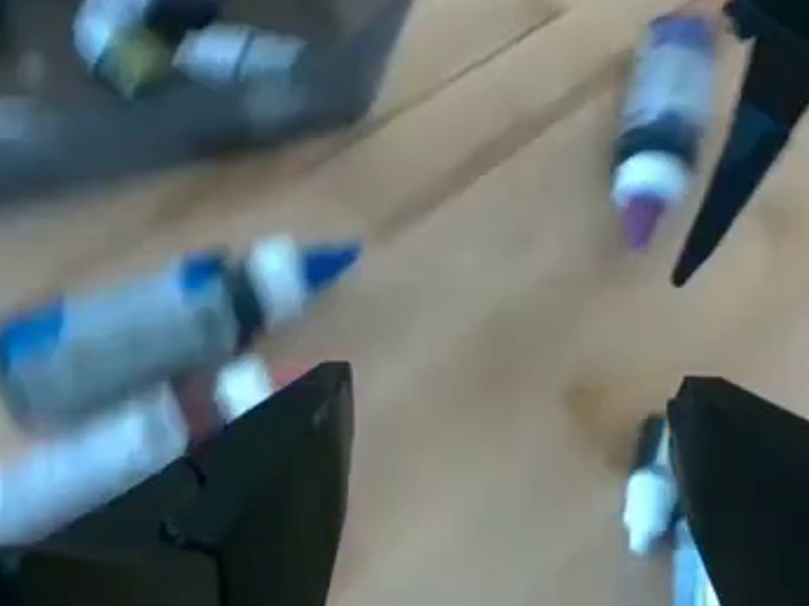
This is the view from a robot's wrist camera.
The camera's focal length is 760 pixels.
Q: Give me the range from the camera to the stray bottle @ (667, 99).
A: Around 12.5 in.
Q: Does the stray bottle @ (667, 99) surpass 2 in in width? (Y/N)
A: N
